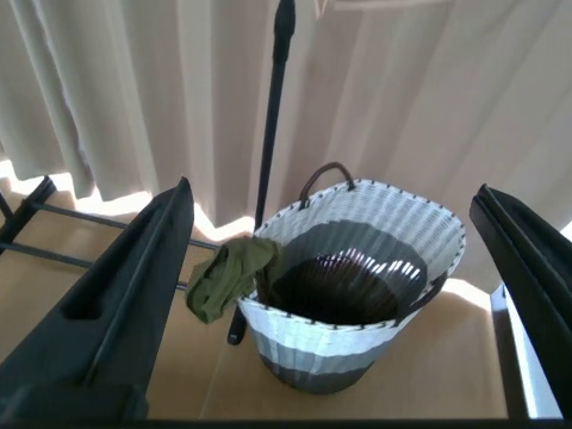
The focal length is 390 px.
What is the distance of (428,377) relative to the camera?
1121 mm

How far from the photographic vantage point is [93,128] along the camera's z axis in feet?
3.65

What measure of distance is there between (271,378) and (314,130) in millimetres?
669

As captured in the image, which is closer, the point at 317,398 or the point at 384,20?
the point at 384,20

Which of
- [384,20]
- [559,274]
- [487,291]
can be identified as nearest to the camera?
[559,274]

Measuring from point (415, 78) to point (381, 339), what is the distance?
0.54 m

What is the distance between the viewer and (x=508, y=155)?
90.4cm

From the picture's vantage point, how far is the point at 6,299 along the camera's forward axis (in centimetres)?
109.7

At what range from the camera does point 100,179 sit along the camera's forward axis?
1.25 m

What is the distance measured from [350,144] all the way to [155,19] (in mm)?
529

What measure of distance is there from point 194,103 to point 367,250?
2.007 feet

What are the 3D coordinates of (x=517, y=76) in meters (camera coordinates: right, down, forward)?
(0.476, -0.283, 0.760)

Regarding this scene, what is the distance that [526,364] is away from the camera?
106.1 cm

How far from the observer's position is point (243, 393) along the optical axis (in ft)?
3.32

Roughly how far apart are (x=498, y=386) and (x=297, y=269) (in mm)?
720

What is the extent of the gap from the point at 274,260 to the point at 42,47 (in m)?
0.76

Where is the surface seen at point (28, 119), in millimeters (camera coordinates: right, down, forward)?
(-758, -280, 1172)

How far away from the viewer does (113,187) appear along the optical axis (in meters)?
1.29

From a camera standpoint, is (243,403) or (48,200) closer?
(243,403)

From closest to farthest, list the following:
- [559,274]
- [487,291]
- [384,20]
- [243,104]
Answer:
[559,274], [384,20], [243,104], [487,291]

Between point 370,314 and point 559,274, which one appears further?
point 370,314

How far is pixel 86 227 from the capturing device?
4.177ft

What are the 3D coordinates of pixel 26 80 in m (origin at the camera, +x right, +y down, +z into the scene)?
(-0.703, -0.365, 1.082)
